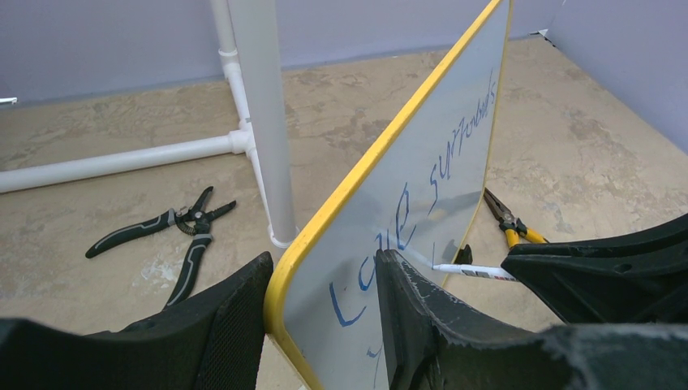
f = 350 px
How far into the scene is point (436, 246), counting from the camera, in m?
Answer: 0.316
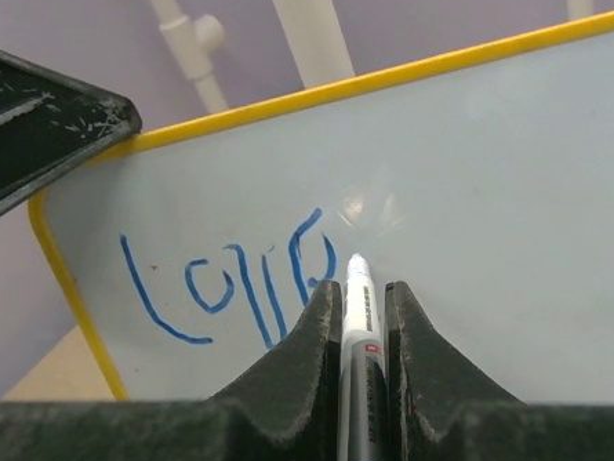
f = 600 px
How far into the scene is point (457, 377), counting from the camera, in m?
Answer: 0.087
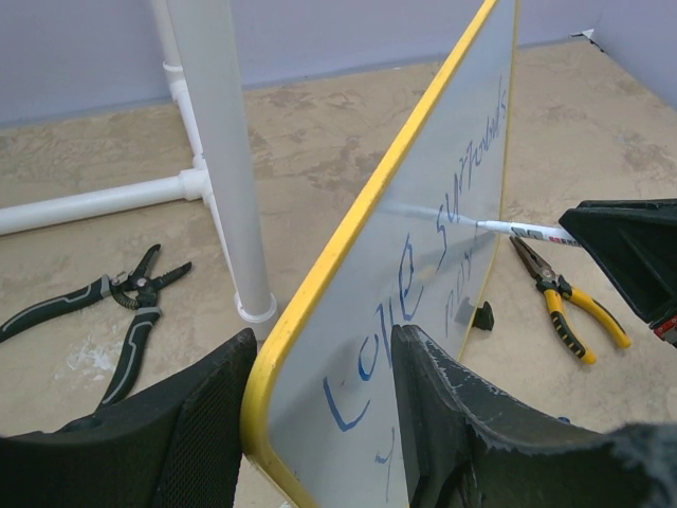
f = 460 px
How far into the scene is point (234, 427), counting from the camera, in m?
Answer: 0.109
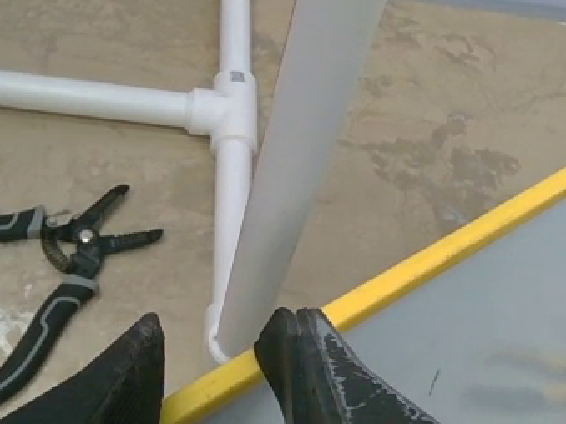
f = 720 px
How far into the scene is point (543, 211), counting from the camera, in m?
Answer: 0.191
